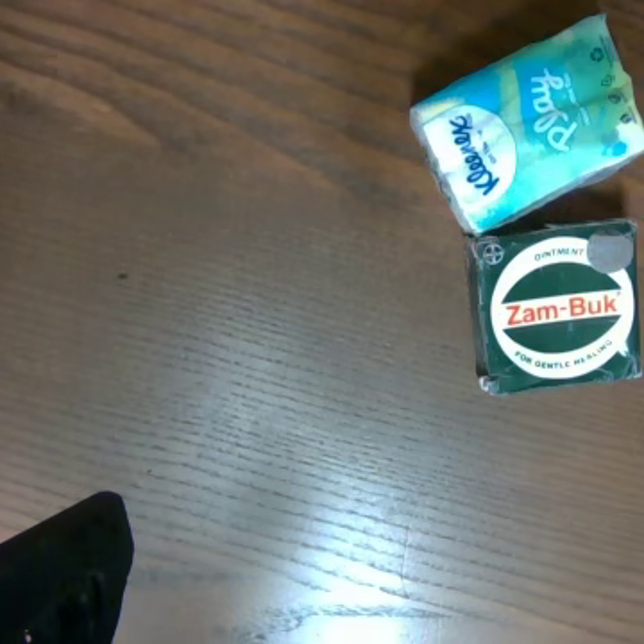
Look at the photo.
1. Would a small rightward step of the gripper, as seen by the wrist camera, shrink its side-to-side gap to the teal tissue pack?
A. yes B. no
A. yes
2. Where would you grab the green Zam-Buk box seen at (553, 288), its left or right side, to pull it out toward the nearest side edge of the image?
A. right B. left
A. right
